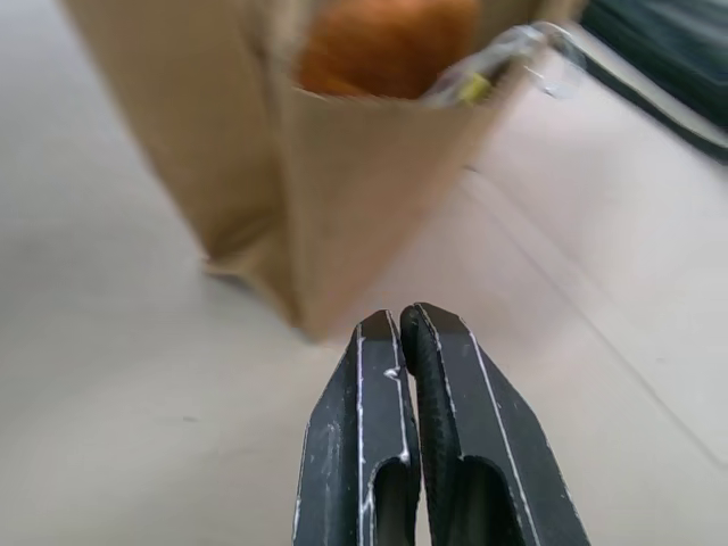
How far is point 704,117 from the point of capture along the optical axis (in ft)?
1.119

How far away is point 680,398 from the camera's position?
8.35 inches

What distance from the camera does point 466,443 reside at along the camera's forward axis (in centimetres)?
6.0

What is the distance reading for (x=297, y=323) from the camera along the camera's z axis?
0.625 feet

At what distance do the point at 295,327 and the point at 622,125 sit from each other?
11.73 inches

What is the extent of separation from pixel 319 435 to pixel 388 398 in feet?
0.038

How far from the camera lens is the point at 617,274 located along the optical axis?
9.82 inches

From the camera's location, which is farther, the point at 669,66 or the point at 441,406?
the point at 669,66

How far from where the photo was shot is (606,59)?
376 mm

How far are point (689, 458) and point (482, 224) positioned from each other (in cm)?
14.8

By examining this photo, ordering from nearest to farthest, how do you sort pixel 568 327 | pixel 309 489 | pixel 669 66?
1. pixel 309 489
2. pixel 568 327
3. pixel 669 66

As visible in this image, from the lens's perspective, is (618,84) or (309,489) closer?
(309,489)

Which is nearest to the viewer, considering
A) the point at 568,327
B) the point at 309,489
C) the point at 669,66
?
the point at 309,489

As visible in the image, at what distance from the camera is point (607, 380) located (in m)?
0.214

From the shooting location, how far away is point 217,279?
0.208 metres

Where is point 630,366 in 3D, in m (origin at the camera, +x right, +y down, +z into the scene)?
(0.135, 0.046, 0.219)

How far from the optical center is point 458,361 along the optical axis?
0.072 meters

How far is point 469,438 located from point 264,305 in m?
0.154

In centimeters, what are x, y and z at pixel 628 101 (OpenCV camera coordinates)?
(21.7, -13.7, 35.4)

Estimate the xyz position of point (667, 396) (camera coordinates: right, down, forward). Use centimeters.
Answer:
(14.9, 5.9, 21.2)
